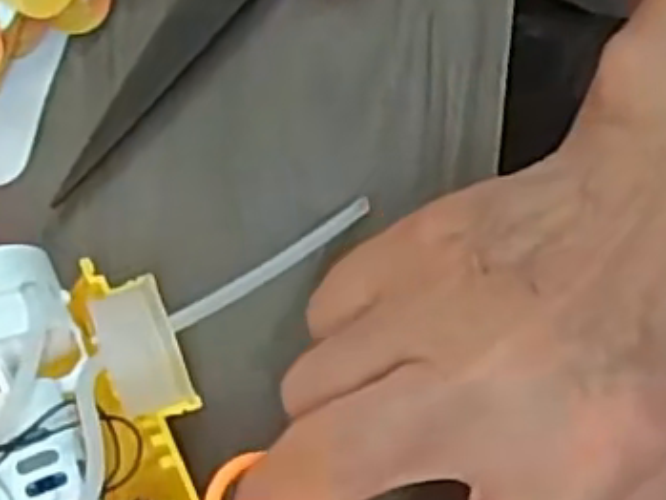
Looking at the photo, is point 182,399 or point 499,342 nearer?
point 499,342

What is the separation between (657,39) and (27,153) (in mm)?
152

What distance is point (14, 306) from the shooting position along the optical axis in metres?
0.22

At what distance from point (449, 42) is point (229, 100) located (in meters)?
0.06

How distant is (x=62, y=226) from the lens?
271mm

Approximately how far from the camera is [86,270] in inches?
9.63

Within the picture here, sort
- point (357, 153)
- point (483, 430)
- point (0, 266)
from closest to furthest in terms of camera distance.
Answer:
point (483, 430) < point (0, 266) < point (357, 153)

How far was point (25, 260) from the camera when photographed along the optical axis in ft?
0.76

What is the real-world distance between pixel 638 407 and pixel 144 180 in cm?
13.3

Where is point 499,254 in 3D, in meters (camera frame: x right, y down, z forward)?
(0.032, 0.001, 0.216)

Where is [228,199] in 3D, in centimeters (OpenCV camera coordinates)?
(-2.6, -1.2, 27.2)

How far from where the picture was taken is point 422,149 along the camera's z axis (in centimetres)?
27.4

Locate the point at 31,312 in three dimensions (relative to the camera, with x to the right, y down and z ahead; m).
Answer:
(-0.063, 0.013, 0.226)

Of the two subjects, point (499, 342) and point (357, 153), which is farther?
point (357, 153)

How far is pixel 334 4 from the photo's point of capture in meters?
0.28

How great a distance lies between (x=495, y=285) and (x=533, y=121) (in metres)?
0.24

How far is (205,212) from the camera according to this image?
271 millimetres

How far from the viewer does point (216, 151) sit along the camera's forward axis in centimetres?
27.4

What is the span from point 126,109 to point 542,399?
0.427ft

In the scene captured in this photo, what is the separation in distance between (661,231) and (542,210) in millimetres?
24

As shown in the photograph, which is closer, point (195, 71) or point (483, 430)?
point (483, 430)

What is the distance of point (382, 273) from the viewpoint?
9.12 inches

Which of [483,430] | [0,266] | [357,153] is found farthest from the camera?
[357,153]
